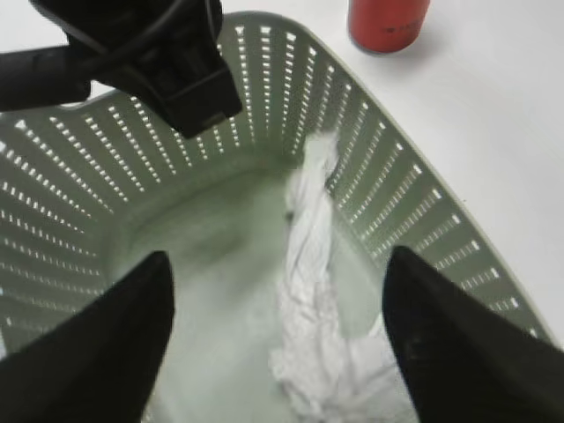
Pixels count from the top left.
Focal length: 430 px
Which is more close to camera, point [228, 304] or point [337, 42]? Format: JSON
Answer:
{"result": "point [228, 304]"}
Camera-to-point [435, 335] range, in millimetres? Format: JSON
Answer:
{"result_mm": 80}
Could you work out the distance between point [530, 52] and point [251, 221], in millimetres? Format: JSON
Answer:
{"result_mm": 228}
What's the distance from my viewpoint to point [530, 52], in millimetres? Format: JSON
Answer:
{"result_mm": 306}
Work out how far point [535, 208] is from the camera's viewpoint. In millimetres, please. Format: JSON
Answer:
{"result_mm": 265}
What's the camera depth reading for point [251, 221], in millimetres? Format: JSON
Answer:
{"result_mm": 278}
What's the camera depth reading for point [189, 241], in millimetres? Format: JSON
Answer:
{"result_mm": 276}
